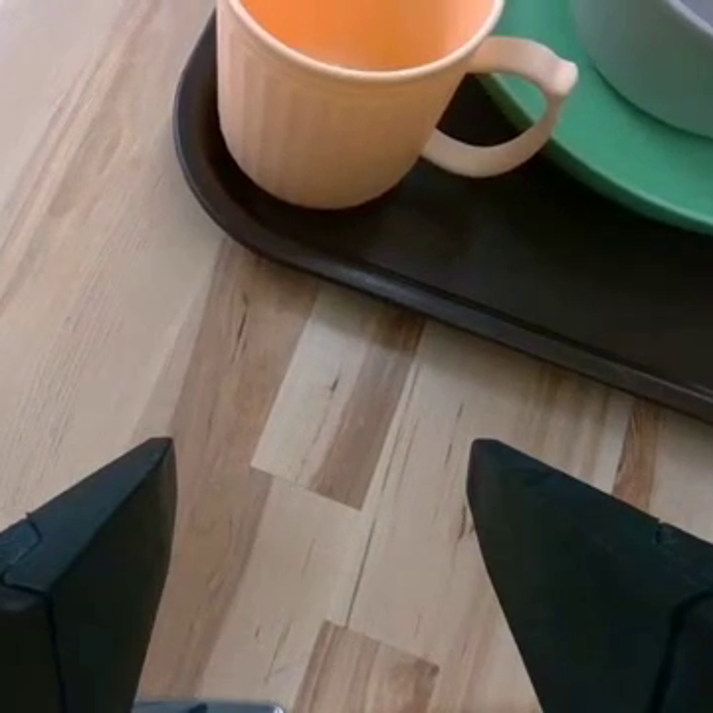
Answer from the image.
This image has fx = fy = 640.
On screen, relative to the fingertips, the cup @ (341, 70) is higher.
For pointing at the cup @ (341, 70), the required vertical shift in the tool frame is up.
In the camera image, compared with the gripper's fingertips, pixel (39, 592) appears lower.
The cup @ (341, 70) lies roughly 5 inches from the fingertips.
